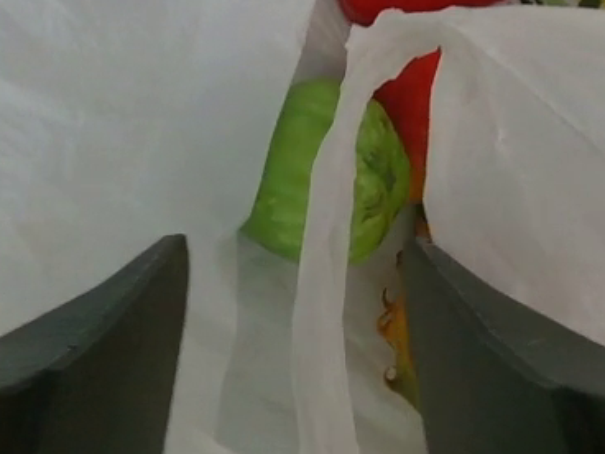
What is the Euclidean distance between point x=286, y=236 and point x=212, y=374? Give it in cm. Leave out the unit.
7.8
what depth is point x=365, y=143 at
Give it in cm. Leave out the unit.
24.3
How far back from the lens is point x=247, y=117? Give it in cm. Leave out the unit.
28.7
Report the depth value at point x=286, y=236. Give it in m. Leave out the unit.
0.246
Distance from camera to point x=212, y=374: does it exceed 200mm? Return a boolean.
true
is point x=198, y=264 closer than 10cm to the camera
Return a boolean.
false
